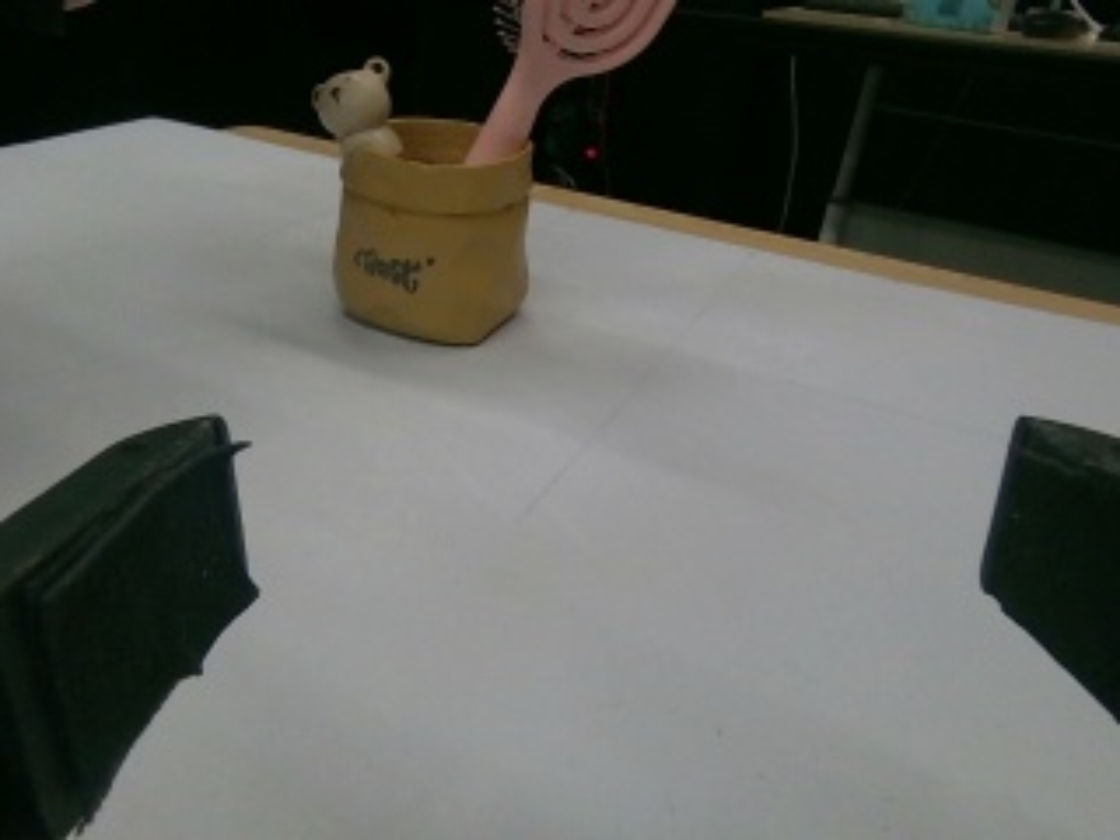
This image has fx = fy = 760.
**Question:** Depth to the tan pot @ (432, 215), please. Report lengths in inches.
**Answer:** The range from the camera to the tan pot @ (432, 215) is 11.4 in.

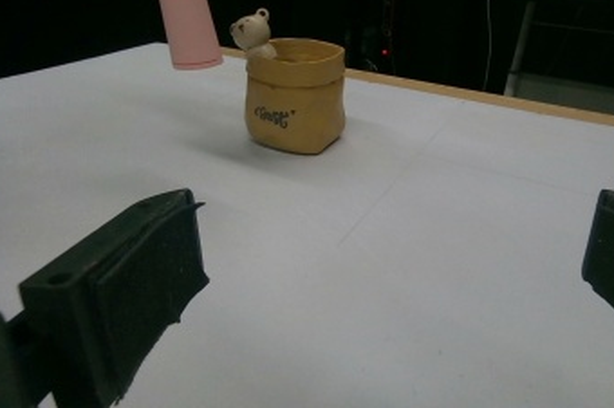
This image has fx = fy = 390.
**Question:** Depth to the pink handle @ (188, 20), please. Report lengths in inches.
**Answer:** The range from the camera to the pink handle @ (188, 20) is 9.3 in.

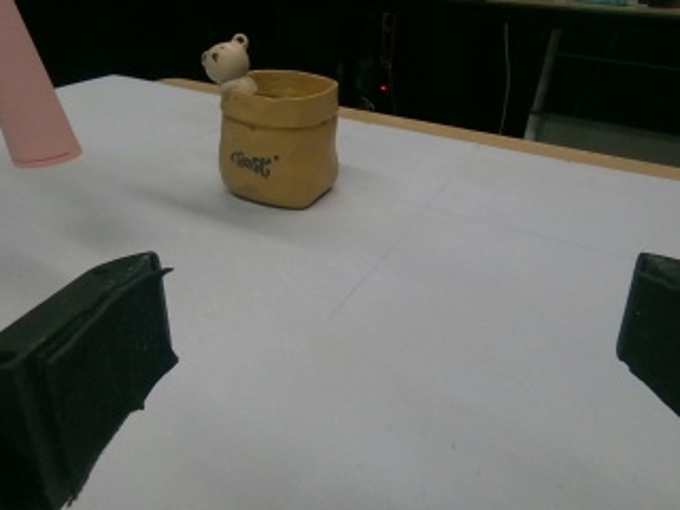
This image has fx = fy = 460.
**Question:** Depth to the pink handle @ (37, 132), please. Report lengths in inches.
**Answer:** The range from the camera to the pink handle @ (37, 132) is 8.6 in.

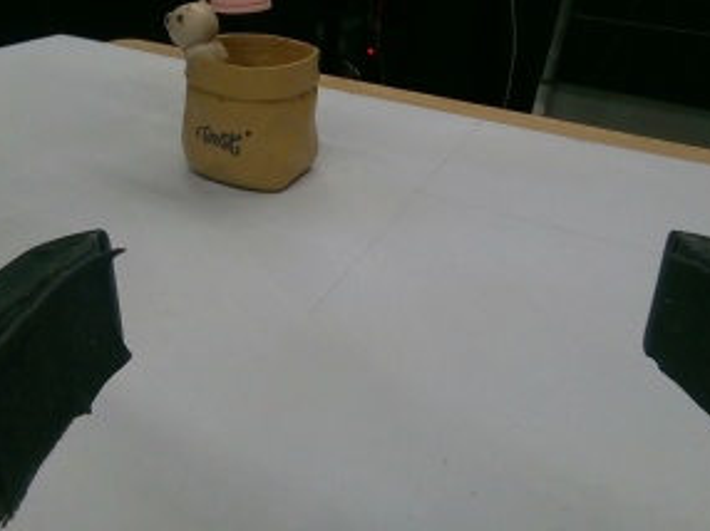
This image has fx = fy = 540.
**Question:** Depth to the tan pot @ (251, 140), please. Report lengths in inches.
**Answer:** The range from the camera to the tan pot @ (251, 140) is 12.0 in.

